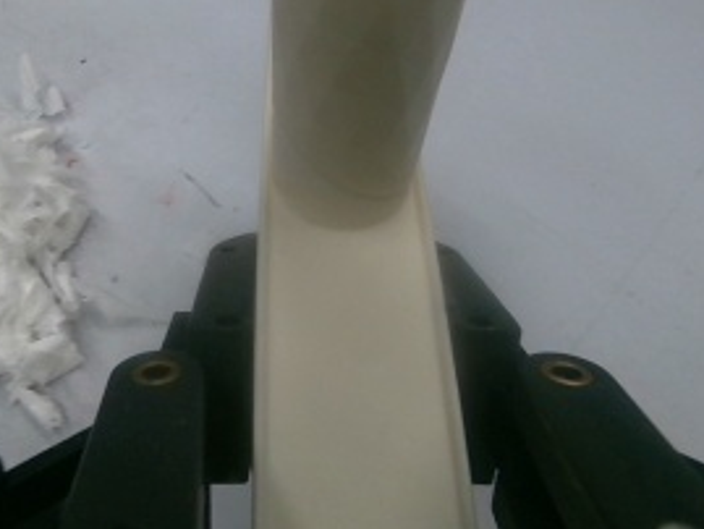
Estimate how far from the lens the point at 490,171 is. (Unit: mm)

223 millimeters

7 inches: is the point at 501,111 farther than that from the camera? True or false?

true

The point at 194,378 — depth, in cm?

6.9 centimeters

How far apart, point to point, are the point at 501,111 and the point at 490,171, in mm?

37 millimeters

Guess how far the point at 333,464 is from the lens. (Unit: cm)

7.1 centimeters

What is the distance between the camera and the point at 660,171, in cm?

23.2 centimeters

